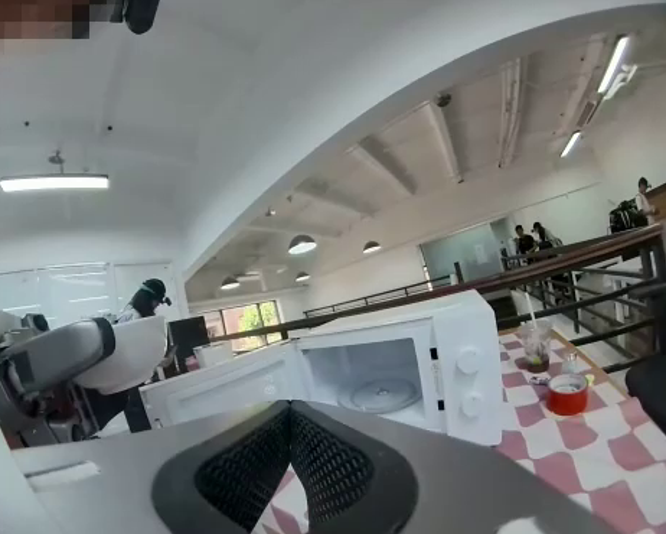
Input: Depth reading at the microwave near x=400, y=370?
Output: About 0.66 meters.
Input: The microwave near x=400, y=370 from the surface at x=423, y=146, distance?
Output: About 5.42 meters.
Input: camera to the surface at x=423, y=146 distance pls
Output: About 4.70 meters.
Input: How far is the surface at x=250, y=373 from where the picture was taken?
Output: About 0.45 meters.
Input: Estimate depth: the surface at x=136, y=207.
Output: About 2.89 meters.
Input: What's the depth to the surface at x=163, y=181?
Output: About 3.06 meters.
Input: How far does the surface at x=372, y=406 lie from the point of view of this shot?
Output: About 0.53 meters.
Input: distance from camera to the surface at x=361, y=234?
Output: About 7.41 meters.
